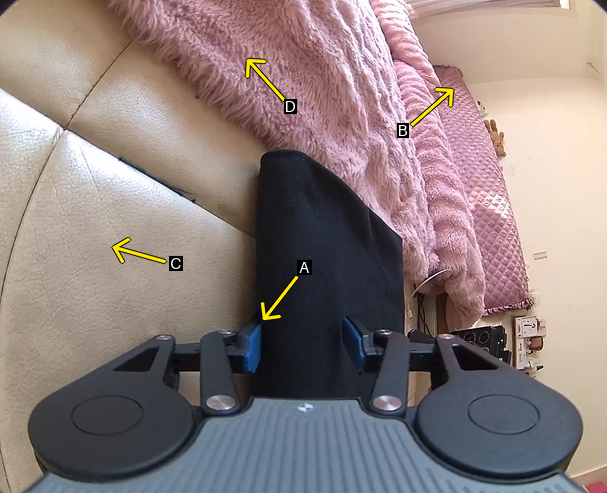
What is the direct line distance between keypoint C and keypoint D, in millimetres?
134 millimeters
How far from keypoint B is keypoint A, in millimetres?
2287 millimeters
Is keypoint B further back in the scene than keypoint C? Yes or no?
yes
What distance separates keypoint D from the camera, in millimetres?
143 millimeters
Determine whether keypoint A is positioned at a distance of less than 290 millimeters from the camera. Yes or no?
yes
